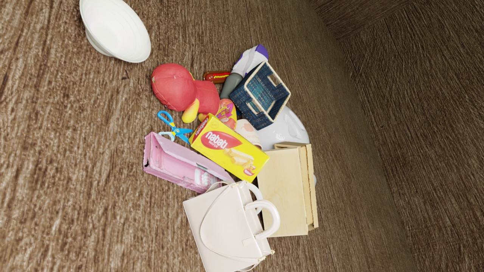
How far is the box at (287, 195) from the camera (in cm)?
99.7
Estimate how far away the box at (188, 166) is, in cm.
79.5
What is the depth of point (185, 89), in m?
0.83
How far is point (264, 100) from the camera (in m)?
1.03
